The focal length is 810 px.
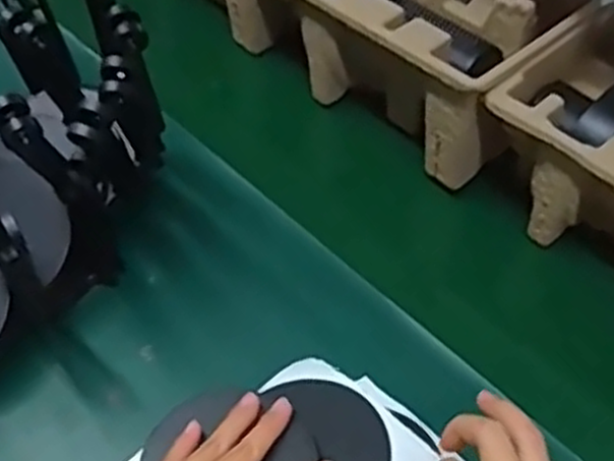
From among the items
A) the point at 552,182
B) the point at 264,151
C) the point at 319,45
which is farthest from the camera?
the point at 264,151

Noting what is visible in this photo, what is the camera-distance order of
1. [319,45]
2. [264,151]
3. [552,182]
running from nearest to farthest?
[552,182] → [319,45] → [264,151]

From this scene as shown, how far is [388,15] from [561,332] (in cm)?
27.4

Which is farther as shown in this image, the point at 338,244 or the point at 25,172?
the point at 338,244

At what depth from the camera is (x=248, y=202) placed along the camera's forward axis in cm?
59.6

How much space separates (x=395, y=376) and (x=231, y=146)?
313 mm

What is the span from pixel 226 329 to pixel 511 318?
0.804ft

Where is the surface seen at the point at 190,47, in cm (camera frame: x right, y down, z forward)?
(-11.0, -17.0, 79.3)

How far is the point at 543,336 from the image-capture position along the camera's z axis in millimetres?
637

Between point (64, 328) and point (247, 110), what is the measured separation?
301 millimetres

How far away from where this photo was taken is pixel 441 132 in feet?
1.951

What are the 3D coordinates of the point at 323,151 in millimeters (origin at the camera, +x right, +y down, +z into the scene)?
(15, -67, 710)

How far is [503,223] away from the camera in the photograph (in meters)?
0.654

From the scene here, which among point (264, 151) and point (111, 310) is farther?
point (264, 151)

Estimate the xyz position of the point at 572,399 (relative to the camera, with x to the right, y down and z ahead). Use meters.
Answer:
(0.208, 0.132, 0.618)

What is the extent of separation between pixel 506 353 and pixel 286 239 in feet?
0.710

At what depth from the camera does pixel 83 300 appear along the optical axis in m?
0.559

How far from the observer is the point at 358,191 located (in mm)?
699

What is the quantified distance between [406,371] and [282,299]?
10.0 centimetres

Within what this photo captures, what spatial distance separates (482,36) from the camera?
62.5cm

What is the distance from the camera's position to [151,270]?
22.54 inches

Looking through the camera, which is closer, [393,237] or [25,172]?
[25,172]

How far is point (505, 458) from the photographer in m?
0.385
